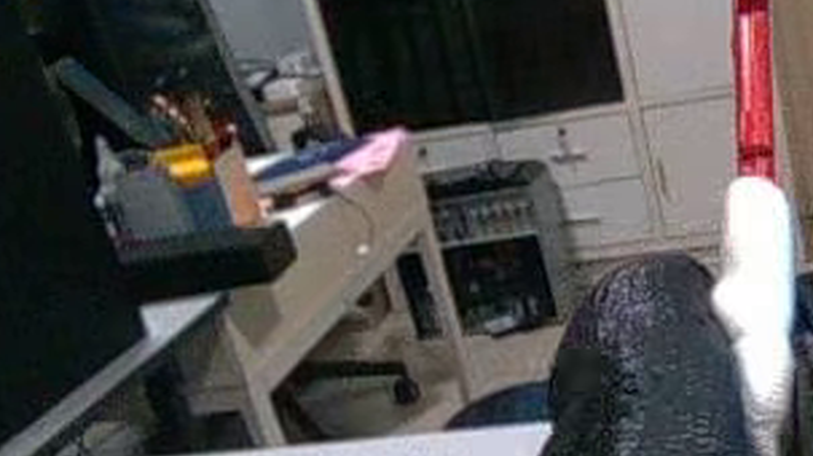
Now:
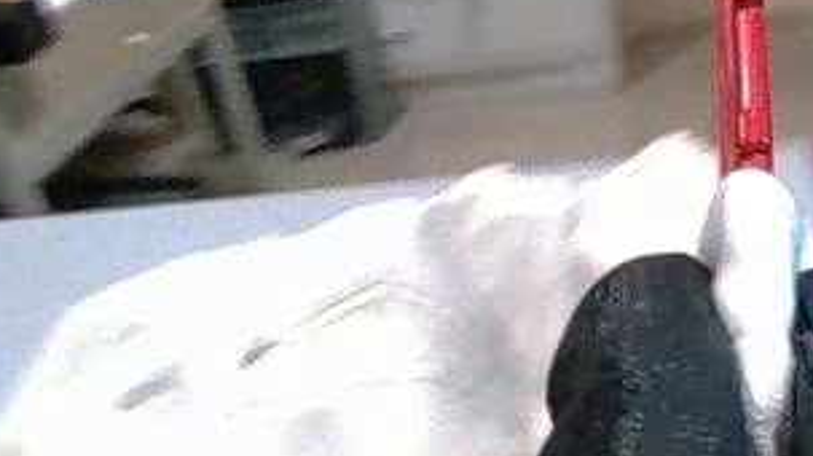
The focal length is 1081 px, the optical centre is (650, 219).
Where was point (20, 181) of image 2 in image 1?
[259, 388]
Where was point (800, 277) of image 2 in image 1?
on the gripper
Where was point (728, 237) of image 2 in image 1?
on the gripper
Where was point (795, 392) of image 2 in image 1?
on the gripper
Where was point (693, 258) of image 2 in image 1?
on the gripper
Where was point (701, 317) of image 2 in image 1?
on the gripper
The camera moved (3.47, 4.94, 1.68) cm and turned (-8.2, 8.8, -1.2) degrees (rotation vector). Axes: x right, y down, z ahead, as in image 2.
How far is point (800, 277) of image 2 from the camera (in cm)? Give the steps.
Same point in image 1: it moves with the camera, so can't triangulate
Depth ≈ 8.8 cm
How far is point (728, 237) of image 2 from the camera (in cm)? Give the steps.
Same point in image 1: it moves with the camera, so can't triangulate
Depth ≈ 8.7 cm
